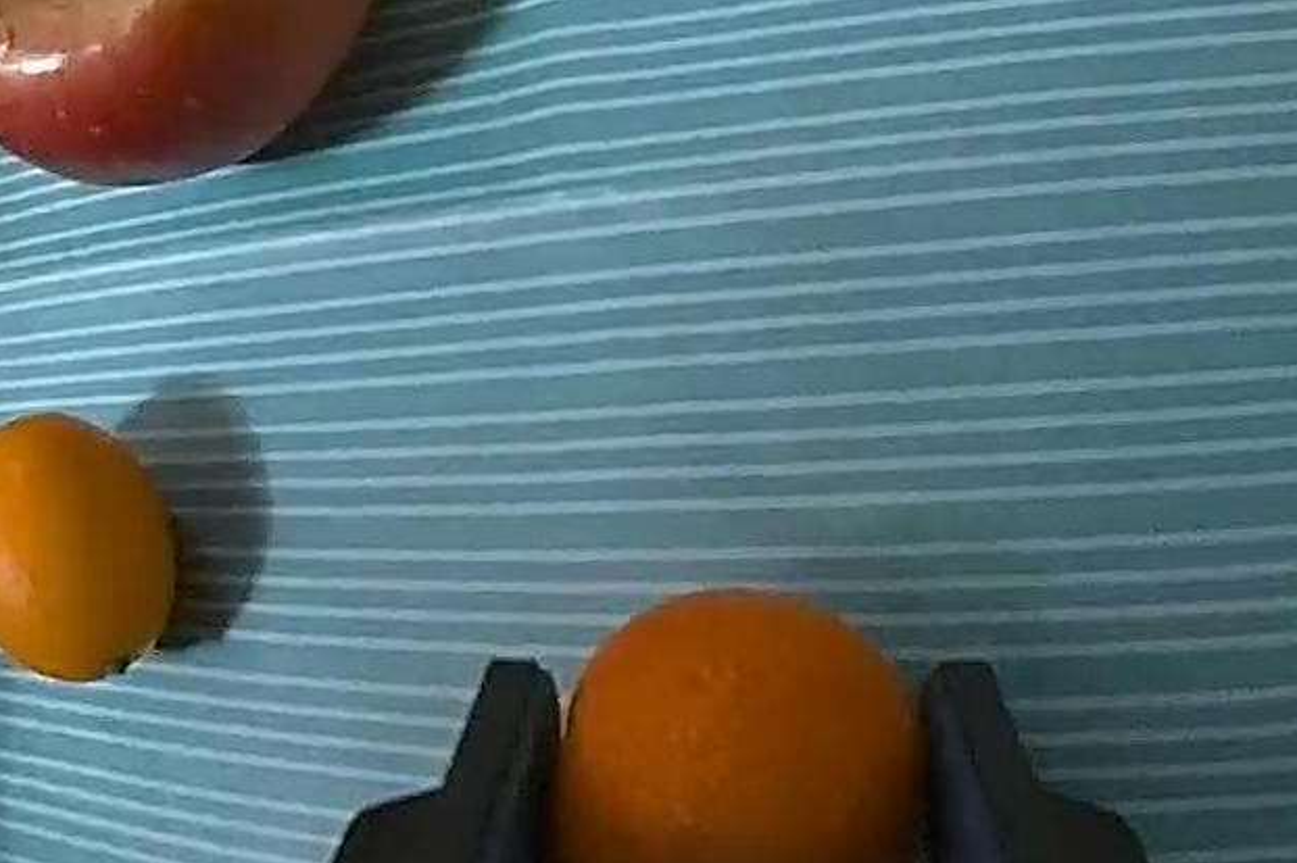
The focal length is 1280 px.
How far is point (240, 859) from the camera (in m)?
0.15
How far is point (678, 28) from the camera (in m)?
0.16
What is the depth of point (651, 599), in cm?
14.2
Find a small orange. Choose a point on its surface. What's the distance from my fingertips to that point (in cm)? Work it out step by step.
Where the fingertips would meet: pixel (745, 715), depth ≈ 12.9 cm
Small orange: pixel (735, 824), depth ≈ 9.6 cm
Forward = object depth − fingertip depth = 9.6 − 12.9 = -3.3 cm
Right of the fingertips ≈ -0.1 cm
Down from the fingertips ≈ 0.0 cm
Distance = √(forward² + right² + down²) = √((-3.3)² + (-0.1)² + 0.0²) = 3.3 cm
